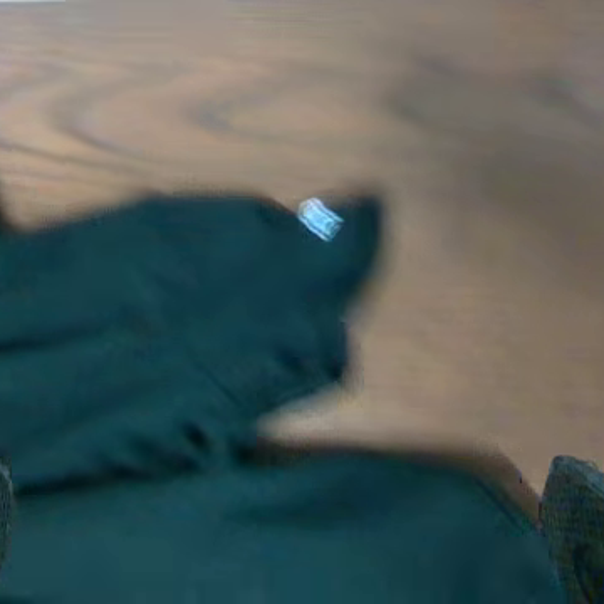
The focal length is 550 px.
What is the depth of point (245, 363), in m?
0.34
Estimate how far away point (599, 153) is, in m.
0.33
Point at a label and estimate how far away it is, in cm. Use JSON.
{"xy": [317, 220], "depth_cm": 34.6}
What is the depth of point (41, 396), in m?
0.36
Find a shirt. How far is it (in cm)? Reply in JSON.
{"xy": [81, 354], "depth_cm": 35.7}
